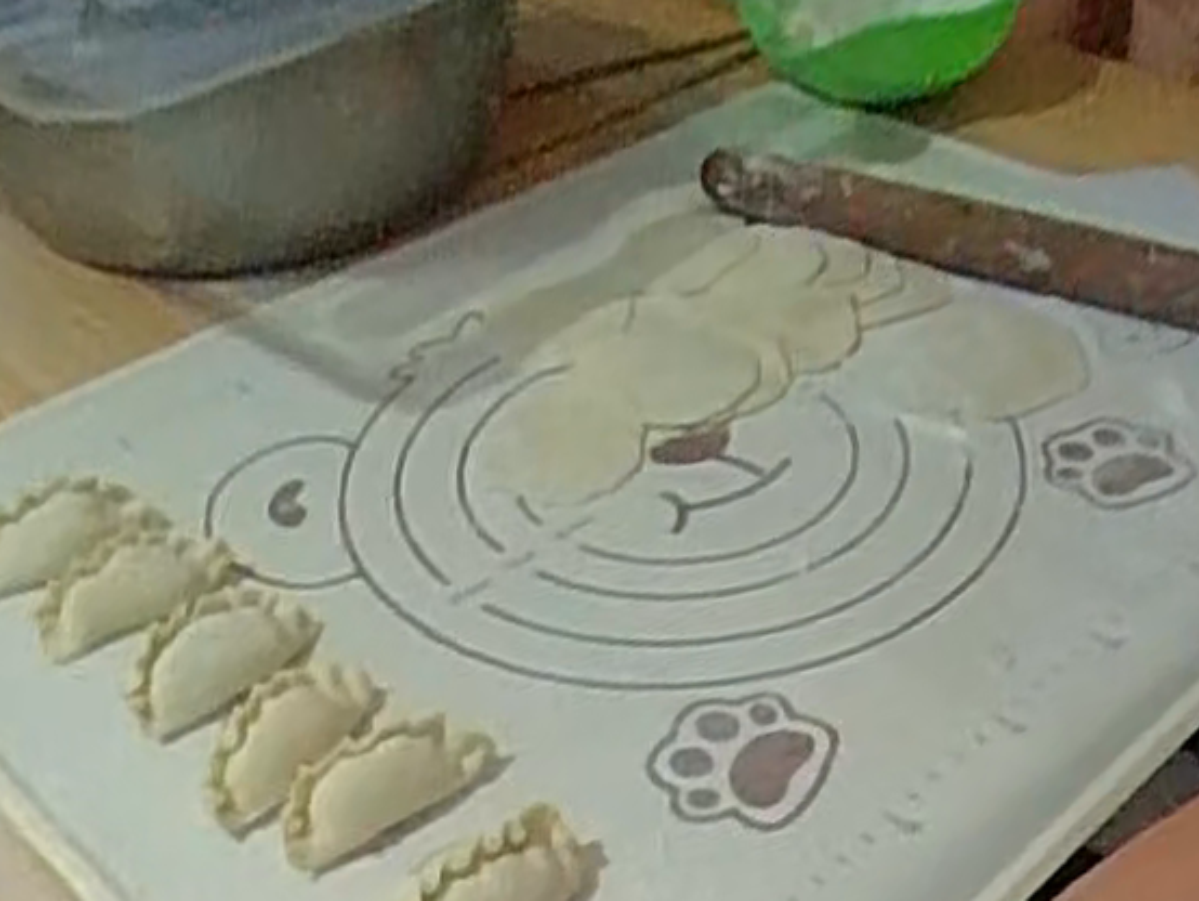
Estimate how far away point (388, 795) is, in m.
0.42
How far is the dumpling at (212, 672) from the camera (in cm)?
47.7
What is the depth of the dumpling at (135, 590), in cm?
50.4
